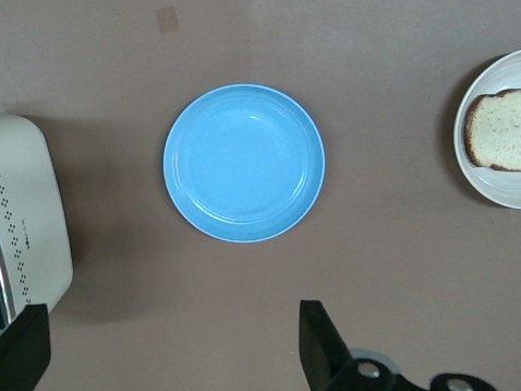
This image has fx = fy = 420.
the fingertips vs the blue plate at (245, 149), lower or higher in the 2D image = Lower.
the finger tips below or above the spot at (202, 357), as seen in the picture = Above.
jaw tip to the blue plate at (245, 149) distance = 38.0 cm.
